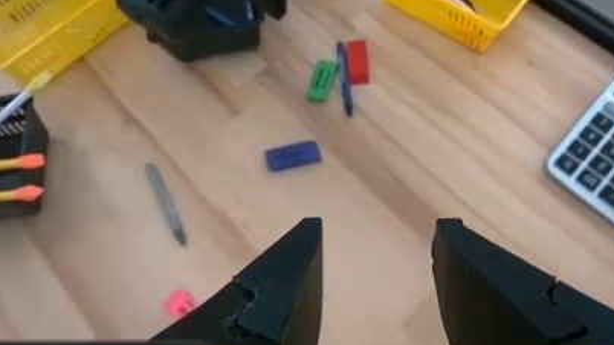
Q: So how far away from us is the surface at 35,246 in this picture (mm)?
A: 457mm
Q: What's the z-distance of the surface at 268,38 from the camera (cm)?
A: 52.6cm
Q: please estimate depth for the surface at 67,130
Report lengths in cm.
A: 50.5cm
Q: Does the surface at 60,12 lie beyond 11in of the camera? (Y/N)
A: Y
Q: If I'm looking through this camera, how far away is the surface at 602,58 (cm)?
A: 47.2cm
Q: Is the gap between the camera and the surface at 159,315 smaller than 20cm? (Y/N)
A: N
